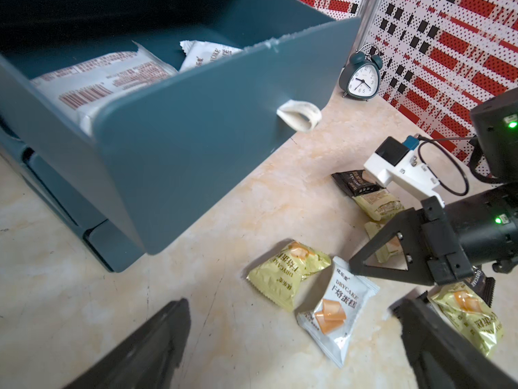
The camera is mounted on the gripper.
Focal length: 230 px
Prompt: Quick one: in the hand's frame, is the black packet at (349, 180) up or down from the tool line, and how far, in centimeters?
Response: 7.4 centimeters down

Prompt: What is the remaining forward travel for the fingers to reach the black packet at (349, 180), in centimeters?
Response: 26.1 centimeters

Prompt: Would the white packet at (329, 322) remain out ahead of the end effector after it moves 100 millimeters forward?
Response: No

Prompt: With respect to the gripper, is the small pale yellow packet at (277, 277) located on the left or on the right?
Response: Left

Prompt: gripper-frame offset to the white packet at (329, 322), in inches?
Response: 1.4 inches to the right, then 5.3 inches down, then 3.3 inches forward

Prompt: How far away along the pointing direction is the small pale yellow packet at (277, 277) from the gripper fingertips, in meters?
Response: 0.108 meters

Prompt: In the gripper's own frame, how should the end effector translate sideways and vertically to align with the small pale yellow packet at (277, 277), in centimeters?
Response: 1.6 centimeters to the left, then 10.1 centimeters down

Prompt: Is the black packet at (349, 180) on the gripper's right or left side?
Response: Right

